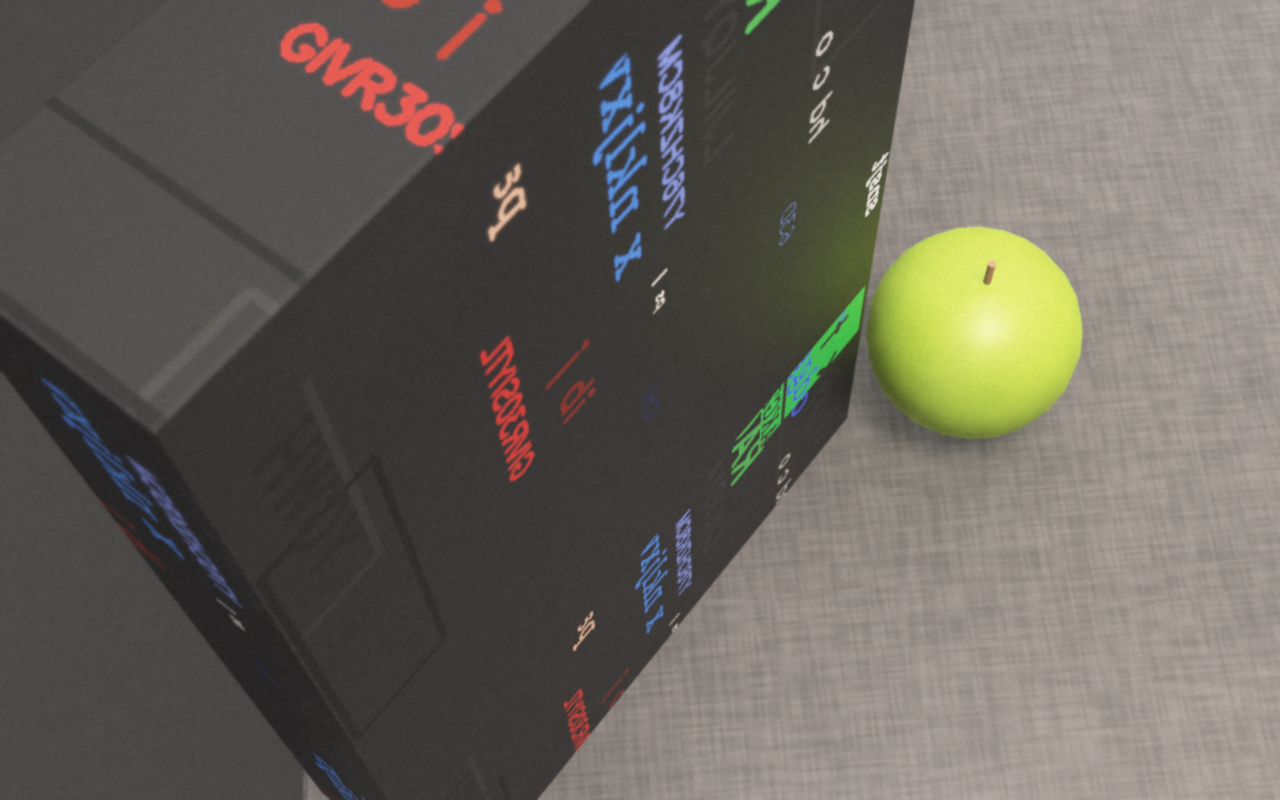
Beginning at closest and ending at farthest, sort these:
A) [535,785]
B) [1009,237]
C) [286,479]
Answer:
[286,479], [535,785], [1009,237]

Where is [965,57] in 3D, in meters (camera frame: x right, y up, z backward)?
(0.119, 0.125, -0.621)

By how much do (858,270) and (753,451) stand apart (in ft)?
0.19

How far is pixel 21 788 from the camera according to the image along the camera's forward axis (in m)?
1.22

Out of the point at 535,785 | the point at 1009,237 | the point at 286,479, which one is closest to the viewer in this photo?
the point at 286,479

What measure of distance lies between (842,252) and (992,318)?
0.08 metres

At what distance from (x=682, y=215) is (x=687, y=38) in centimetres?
5.1

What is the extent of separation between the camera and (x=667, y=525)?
0.45 m

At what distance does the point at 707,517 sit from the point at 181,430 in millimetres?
265

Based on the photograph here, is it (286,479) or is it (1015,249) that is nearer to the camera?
(286,479)

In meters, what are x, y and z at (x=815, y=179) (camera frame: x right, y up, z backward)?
(0.040, 0.050, -0.388)

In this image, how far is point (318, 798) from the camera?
19.76 inches

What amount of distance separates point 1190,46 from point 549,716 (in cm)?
35.0

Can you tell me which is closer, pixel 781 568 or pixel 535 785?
pixel 535 785

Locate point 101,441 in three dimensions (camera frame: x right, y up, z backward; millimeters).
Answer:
(-82, -6, -258)

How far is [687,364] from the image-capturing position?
0.39 meters

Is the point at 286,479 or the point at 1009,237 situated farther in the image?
the point at 1009,237

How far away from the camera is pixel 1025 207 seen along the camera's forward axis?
59.0 centimetres

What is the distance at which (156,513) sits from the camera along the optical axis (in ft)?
0.91

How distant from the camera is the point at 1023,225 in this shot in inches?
23.10

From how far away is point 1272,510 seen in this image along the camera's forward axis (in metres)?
0.53

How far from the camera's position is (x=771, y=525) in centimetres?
53.8
